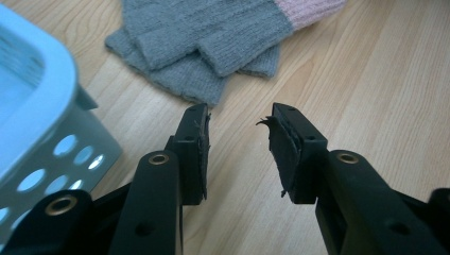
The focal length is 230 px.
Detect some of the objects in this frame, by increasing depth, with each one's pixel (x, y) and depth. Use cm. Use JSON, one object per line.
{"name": "blue plastic basket", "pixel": [51, 141], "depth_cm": 7.7}
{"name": "gray knitted glove", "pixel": [189, 78], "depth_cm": 15.5}
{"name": "gray knitted glove", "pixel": [158, 30], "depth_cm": 15.7}
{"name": "gray knitted glove", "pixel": [264, 23], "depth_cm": 15.9}

